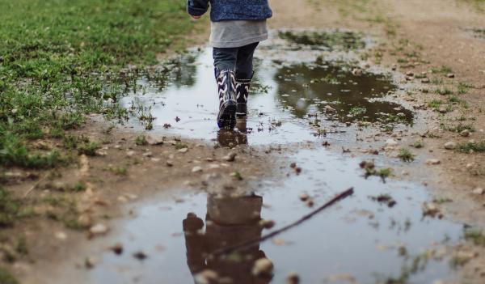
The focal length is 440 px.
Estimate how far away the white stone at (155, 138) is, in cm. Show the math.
Edge pixels: (146, 139), (163, 139)
Actual size ~ 15.4 cm
Size in pixels = 163 - 146 = 17 px
Depth = focal length * actual size / size in pixels = 440 * 15.4 / 17 = 398.6 cm
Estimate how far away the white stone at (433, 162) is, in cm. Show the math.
Edge pixels: (424, 161), (440, 161)
Actual size ~ 13.5 cm
Size in pixels = 440 - 424 = 16 px
Depth = focal length * actual size / size in pixels = 440 * 13.5 / 16 = 371.2 cm
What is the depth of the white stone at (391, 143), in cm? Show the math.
Edge pixels: (384, 143), (398, 143)
Actual size ~ 12.8 cm
Size in pixels = 398 - 384 = 14 px
Depth = focal length * actual size / size in pixels = 440 * 12.8 / 14 = 402.3 cm
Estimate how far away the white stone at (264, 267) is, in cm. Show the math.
Edge pixels: (252, 266), (273, 266)
Actual size ~ 11.0 cm
Size in pixels = 273 - 252 = 21 px
Depth = focal length * actual size / size in pixels = 440 * 11.0 / 21 = 230.5 cm
